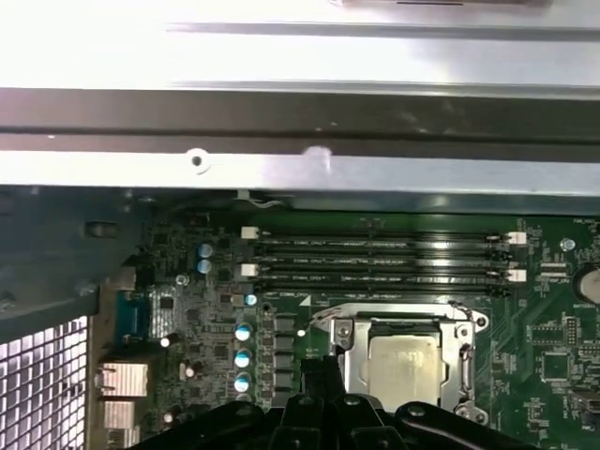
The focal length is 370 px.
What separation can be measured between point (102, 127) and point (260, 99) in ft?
0.100

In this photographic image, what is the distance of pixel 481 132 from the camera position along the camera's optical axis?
70 millimetres

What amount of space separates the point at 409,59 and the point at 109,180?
235 millimetres

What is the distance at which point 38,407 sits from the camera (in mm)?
146

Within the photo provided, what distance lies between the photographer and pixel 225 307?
217mm

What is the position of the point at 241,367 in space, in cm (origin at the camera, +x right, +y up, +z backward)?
(-3.2, -7.7, -20.8)

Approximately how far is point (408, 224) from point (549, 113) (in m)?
0.150

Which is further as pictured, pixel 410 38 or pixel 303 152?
pixel 410 38

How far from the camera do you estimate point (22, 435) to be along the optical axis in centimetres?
13.8

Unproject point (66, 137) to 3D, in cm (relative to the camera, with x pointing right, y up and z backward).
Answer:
(-4.4, 1.8, -7.1)

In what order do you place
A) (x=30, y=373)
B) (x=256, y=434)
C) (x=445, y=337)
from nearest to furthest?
(x=256, y=434) < (x=30, y=373) < (x=445, y=337)

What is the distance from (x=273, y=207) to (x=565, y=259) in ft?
0.579

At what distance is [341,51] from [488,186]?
210mm

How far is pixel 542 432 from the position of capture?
0.706 feet

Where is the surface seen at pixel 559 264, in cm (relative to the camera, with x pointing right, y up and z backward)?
(15.5, -2.1, -21.9)

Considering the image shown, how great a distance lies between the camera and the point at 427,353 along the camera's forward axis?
0.684 ft

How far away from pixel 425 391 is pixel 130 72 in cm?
27.1

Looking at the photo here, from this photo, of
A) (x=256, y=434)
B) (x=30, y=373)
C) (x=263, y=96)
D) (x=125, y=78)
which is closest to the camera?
(x=263, y=96)

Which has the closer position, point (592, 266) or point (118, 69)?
point (592, 266)

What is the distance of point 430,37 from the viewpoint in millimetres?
249

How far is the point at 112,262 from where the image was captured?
0.157 meters

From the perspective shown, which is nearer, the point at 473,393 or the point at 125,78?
the point at 473,393

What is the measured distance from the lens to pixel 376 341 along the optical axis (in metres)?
0.209
